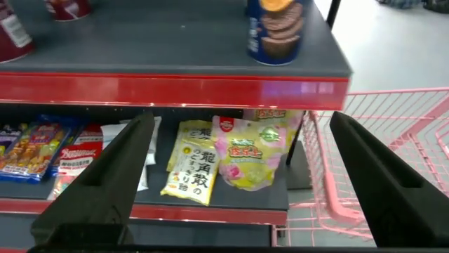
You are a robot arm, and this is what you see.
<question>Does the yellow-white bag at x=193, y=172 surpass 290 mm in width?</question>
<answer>No</answer>
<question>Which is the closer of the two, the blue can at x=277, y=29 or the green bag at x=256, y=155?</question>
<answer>blue can</answer>
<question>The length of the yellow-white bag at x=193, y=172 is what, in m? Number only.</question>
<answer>0.174</answer>
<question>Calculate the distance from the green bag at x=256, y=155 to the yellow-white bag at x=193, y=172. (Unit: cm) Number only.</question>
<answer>19.0</answer>
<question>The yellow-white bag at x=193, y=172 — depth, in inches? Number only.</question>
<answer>24.4</answer>
